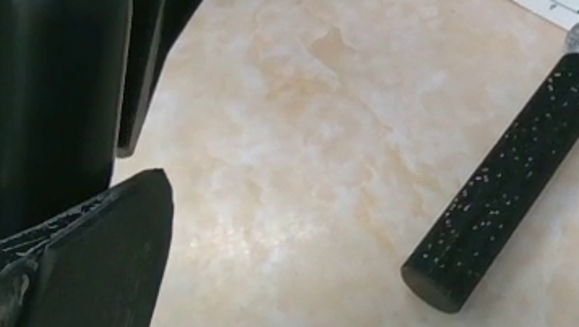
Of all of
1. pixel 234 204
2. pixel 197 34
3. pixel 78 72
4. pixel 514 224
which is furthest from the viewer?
pixel 197 34

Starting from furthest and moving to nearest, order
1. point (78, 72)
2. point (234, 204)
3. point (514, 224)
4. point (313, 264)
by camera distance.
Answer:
point (234, 204)
point (313, 264)
point (514, 224)
point (78, 72)

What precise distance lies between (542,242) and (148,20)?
0.325 m

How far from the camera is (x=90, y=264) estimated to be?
11.6 centimetres

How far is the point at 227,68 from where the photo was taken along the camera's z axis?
498mm

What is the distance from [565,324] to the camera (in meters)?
0.381

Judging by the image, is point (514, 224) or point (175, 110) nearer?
point (514, 224)

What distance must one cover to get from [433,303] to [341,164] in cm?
11.0

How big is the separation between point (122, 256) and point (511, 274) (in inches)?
12.46

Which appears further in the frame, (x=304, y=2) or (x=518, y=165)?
(x=304, y=2)

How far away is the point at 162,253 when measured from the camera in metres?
0.149

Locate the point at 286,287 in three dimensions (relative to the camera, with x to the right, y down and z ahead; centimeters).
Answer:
(0.0, 6.9, 41.1)

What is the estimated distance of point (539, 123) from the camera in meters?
0.405

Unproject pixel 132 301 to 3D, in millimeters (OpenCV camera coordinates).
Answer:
(-27, 24, 134)

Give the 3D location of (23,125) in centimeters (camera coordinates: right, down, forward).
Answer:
(-4.7, -0.7, 13.5)

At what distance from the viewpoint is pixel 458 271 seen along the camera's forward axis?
36.7 cm

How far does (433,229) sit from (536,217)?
7.6 cm

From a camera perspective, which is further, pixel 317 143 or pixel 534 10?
pixel 534 10

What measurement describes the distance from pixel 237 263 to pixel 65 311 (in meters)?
0.316

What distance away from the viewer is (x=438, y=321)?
390mm

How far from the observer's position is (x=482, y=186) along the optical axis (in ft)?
1.278

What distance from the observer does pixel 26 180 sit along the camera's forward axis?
140 mm

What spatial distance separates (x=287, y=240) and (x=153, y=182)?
11.26 inches
